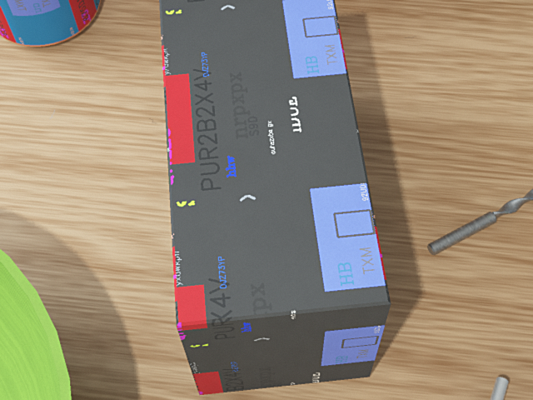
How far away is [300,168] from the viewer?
0.864 feet

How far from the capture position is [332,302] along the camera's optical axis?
9.51 inches

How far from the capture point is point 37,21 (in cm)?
36.3

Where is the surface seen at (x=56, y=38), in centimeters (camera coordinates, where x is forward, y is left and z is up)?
(37.5, 9.4, 7.2)

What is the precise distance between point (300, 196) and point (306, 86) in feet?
0.14

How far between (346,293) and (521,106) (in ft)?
0.53

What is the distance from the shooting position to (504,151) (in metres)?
0.35

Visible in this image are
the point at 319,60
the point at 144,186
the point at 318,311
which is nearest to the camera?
the point at 318,311

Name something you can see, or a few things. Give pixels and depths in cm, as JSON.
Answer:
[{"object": "box", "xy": [268, 197], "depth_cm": 25.9}]

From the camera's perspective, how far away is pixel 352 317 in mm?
248

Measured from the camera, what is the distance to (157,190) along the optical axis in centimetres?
34.5

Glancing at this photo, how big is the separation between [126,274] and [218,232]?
0.09 m

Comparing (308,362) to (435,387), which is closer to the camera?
(308,362)

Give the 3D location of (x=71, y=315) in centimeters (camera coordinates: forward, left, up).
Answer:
(31.9, 7.5, -4.4)

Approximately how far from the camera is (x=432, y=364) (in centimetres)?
30.7

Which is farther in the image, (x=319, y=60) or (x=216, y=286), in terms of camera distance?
(x=319, y=60)

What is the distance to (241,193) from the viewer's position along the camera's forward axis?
0.26 meters

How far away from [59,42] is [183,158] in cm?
14.8
